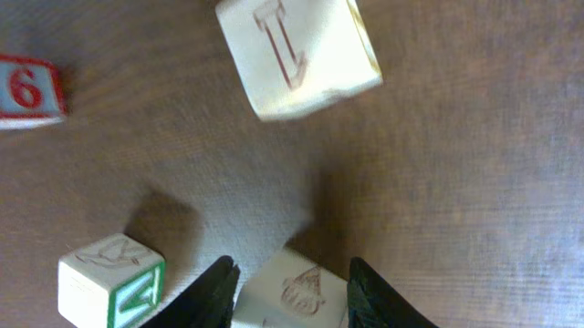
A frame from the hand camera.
Q: To get the red-faced cube @ (31, 94) sharp after focusing on the pale block @ (298, 44), would the focus have to move farther out?
A: Yes
Q: To start with the rightmost of the two items in the image, which should the arm pick up, the red-faced cube @ (31, 94) or the pale block @ (298, 44)?
A: The pale block
Q: After the red-faced cube @ (31, 94) and the pale block @ (298, 44) trade places, the pale block @ (298, 44) ends up on which side of where it started in the image, right or left?
A: Left
Q: With only the camera's flash as light, would the red-faced cube @ (31, 94) receive less flash light than the pale block @ (298, 44)?
A: Yes
